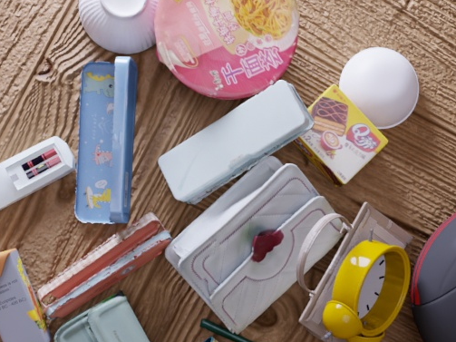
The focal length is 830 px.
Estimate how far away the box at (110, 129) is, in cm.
104.1
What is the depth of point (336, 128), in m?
1.05
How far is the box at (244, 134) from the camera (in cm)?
104.3
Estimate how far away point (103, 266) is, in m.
1.02
